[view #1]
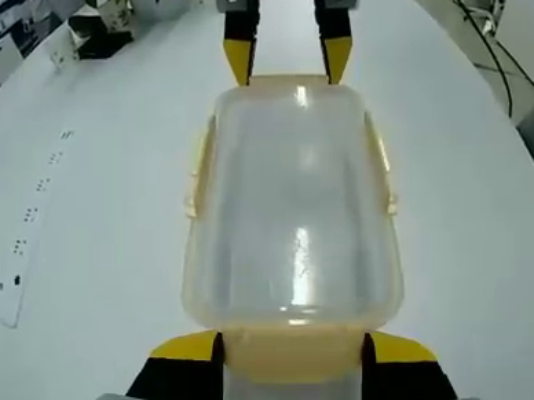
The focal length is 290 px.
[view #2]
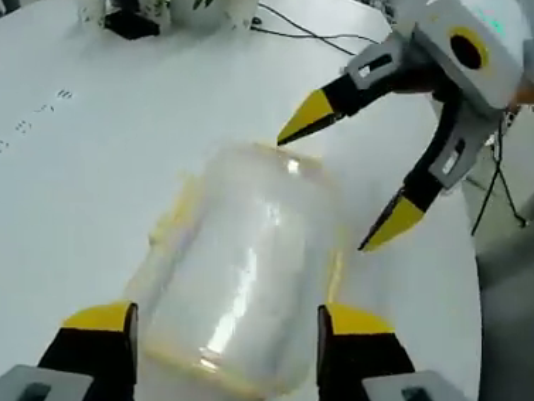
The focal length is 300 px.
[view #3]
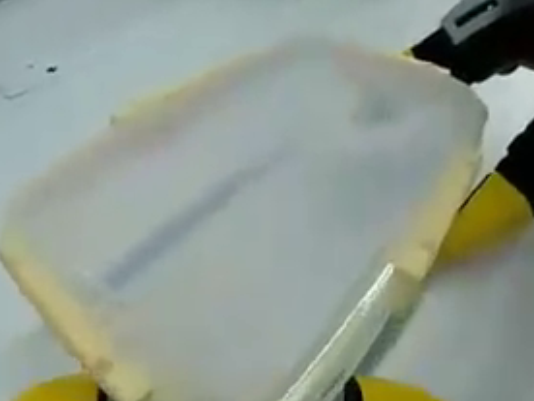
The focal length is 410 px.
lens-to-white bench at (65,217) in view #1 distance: 0.258 m
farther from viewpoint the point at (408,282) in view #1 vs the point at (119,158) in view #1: The point at (119,158) in view #1
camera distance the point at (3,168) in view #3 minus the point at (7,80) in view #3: -0.111 m
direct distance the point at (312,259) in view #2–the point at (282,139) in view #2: 0.116 m
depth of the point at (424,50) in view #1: 0.359 m
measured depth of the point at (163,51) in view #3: 0.372 m
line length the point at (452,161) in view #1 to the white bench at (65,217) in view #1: 0.404 m
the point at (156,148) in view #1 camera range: 0.292 m
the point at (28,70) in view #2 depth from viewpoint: 0.347 m
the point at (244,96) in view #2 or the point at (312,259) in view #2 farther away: The point at (244,96) in view #2
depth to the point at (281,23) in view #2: 0.699 m
